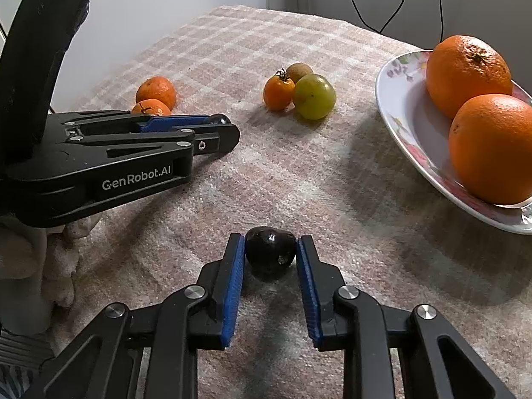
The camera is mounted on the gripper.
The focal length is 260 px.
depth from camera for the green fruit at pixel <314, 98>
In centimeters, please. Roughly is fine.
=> 18 centimeters.
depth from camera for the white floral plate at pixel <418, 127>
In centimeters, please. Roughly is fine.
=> 17 centimeters.
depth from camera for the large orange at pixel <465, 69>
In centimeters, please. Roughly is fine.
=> 13 centimeters.
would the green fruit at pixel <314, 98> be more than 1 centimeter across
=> Yes.
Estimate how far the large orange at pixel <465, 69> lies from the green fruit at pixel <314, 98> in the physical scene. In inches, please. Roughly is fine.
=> 4 inches.
